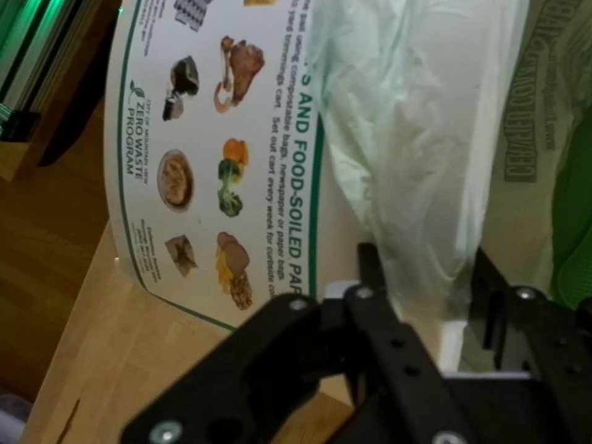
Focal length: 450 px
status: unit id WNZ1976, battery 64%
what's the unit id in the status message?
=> the unit id is WNZ1976.
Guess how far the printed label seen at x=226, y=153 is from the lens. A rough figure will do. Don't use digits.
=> Nineteen centimetres.
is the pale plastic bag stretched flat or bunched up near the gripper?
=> it's bunched up and wrinkled near the gripper.
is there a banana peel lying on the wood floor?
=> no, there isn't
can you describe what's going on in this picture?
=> a black gripper is reaching toward a thin, pale translucent plastic bag. behind it is a white printed sheet with food pictures and green trim, plus some green material on the right. a light wood surface sits below, with a darker wood floor off to the left.
